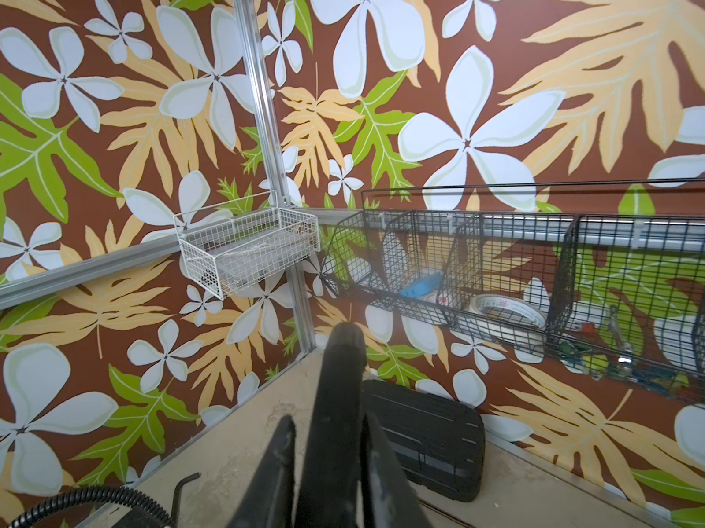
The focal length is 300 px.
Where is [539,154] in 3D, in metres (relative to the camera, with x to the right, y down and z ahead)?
(0.243, -0.134, 0.414)

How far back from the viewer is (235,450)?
59.7cm

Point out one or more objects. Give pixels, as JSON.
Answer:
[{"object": "black spray nozzle", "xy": [339, 365]}]

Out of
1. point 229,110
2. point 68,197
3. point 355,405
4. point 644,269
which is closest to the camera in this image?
point 355,405

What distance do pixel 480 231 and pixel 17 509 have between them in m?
0.874

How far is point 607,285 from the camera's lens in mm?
419

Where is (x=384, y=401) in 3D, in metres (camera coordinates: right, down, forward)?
(0.058, 0.252, 0.589)

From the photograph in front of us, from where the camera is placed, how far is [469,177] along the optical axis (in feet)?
1.567

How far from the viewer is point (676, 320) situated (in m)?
0.390

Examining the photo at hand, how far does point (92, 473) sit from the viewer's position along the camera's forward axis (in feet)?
1.739

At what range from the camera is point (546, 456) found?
559mm

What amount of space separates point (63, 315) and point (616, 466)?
3.026 feet

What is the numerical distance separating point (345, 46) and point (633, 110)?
0.420 metres

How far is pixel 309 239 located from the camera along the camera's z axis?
2.210 ft

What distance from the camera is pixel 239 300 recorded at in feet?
2.413

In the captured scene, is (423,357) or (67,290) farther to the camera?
(423,357)

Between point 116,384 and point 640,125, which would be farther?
point 116,384

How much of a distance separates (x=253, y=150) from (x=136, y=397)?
0.575 meters
